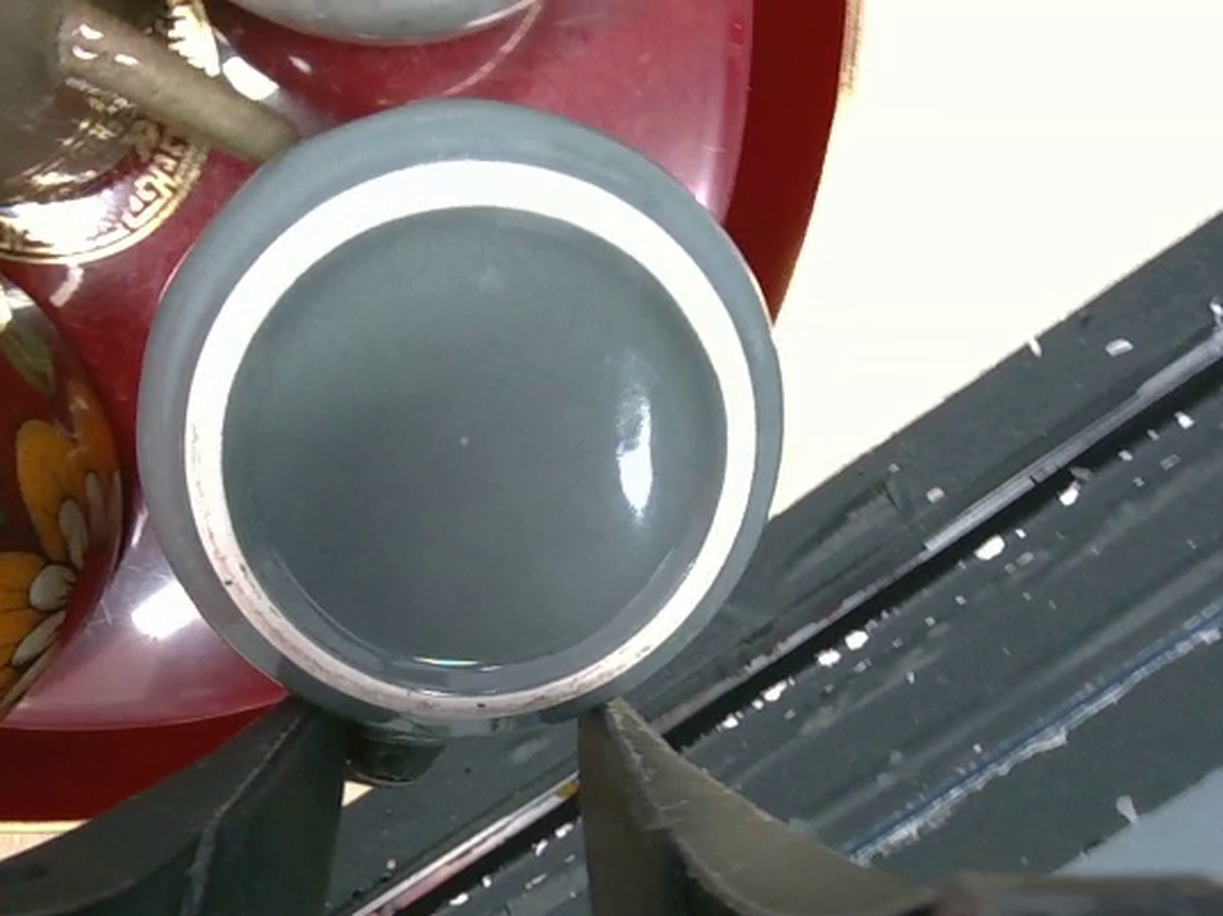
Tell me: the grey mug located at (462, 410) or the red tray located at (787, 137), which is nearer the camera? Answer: grey mug
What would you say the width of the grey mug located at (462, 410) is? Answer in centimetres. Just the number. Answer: 7.7
